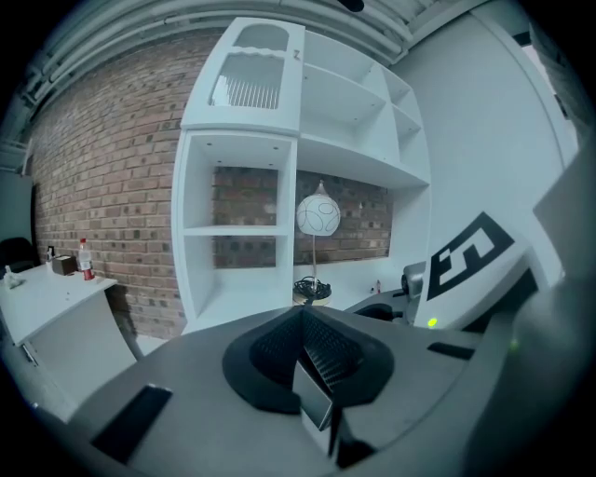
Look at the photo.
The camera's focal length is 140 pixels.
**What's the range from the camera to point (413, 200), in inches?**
Around 25 in.

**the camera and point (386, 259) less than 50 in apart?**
Yes.

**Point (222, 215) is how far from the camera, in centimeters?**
Around 57 cm.

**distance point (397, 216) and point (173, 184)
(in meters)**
Around 1.01 m.

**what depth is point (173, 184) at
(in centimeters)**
Around 25 cm.

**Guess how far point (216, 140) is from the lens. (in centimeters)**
Around 29 cm.

